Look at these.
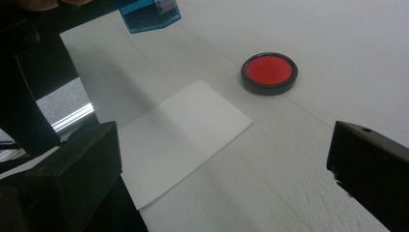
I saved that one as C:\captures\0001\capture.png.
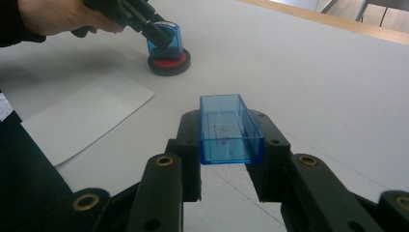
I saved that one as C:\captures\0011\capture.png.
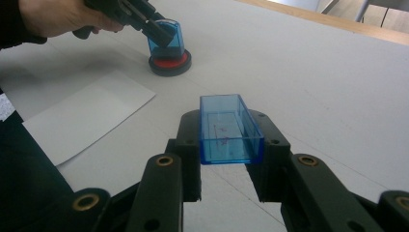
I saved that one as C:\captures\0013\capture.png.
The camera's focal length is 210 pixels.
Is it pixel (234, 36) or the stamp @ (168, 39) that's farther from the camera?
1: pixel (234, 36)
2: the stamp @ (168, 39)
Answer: 1
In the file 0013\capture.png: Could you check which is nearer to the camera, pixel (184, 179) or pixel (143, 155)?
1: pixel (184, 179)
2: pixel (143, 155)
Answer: 1
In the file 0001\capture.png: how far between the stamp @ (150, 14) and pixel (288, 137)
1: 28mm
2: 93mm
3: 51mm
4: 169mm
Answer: 4
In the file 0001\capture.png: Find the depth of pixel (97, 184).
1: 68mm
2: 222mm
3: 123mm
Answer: 1
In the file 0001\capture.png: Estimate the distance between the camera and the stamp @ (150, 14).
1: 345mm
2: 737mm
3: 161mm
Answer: 3
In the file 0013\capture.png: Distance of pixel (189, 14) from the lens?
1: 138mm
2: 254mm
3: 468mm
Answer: 3
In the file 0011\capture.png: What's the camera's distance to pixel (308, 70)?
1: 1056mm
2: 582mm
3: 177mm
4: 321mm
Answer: 4
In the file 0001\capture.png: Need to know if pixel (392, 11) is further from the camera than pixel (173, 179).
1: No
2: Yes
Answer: 2
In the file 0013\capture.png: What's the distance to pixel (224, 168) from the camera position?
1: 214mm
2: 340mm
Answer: 1
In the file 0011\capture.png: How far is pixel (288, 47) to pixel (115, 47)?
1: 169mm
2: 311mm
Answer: 2
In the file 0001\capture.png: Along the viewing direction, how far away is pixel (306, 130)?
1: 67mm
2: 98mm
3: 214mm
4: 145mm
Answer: 3
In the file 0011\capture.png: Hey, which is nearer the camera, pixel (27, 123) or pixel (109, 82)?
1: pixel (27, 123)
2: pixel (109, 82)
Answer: 1
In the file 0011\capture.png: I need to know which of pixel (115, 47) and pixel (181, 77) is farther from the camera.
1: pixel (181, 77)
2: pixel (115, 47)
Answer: 2
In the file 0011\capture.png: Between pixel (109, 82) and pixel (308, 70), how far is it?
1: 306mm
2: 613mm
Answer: 1
